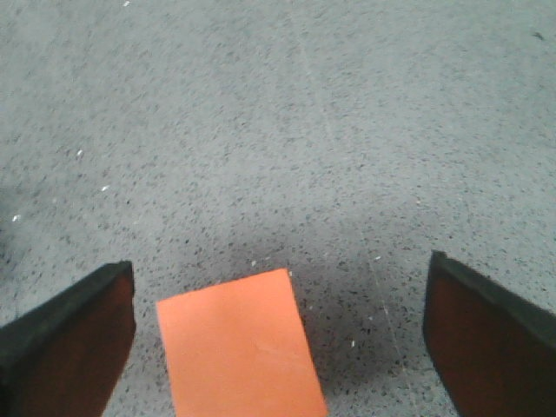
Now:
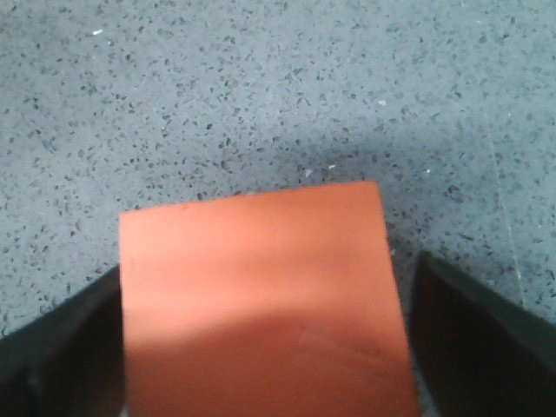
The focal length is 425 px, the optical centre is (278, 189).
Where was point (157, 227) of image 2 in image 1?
[178, 309]
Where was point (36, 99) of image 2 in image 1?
[68, 237]
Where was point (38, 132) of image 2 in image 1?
[72, 259]
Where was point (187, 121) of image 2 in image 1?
[172, 239]
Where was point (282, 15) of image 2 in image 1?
[226, 164]
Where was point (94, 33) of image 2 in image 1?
[103, 187]
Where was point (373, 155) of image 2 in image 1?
[292, 248]
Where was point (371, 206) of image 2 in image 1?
[285, 284]
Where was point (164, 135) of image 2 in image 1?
[158, 251]
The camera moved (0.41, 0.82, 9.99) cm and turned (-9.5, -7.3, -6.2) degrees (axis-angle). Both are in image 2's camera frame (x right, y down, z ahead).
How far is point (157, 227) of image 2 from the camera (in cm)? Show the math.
In image 1: (178, 309)
Lens distortion: small
Without the rotation = (178, 309) rotated by (9.5, 7.3, 6.2) degrees = (228, 226)
Disparity in x = 228 - 157 = 71 px
Pixels from centre = 228 - 278 = -50 px
Depth = (focal length * move right - pixels from centre * move ahead) / disparity = (425 * 0.41 - (-50) * 9.99) / 71 = (174.25 - (-499.5)) / 71 = 673.75 / 71 = 9.5 cm
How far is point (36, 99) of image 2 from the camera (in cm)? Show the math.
In image 1: (68, 237)
Lens distortion: small
Without the rotation = (68, 237) rotated by (9.5, 7.3, 6.2) degrees = (132, 147)
Disparity in x = 132 - 36 = 96 px
Pixels from centre = 132 - 278 = -146 px
Depth = (focal length * move right - pixels from centre * move ahead) / disparity = (425 * 0.41 - (-146) * 9.99) / 96 = (174.25 - (-1458.54)) / 96 = 1632.79 / 96 = 17.0 cm
